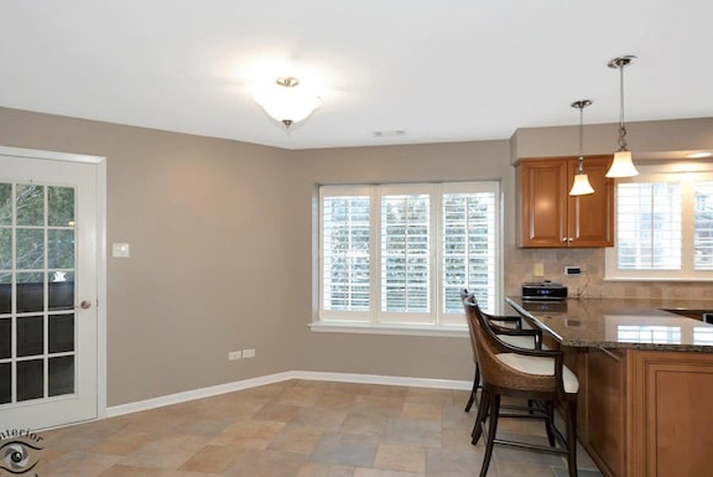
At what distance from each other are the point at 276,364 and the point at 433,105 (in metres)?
3.07

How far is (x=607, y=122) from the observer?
331 centimetres

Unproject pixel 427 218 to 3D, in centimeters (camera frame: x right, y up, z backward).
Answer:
(77, 21, -409)

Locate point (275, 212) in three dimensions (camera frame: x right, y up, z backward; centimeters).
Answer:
(-89, 28, -421)

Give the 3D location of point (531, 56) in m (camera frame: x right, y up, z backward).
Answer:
(1.01, 1.05, -2.19)

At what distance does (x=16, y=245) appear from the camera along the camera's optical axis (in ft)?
10.0

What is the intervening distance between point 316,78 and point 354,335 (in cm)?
266

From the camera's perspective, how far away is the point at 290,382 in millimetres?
4113

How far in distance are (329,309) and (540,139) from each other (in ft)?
8.98

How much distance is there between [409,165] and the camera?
4033 mm

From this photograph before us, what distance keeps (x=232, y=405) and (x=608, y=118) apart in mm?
4180

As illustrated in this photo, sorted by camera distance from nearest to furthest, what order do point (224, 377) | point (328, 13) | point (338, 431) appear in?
point (328, 13), point (338, 431), point (224, 377)

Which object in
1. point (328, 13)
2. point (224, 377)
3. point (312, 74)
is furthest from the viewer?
point (224, 377)

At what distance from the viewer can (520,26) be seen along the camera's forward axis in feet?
6.23

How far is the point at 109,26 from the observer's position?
1962mm

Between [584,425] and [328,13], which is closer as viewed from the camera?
[328,13]

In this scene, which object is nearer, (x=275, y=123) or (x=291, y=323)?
(x=275, y=123)

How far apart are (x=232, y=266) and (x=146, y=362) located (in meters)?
1.14

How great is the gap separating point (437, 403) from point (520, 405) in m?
0.74

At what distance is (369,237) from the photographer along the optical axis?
4209mm

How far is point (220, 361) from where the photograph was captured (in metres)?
3.87

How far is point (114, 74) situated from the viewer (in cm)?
251

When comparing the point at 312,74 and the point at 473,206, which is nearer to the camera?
the point at 312,74
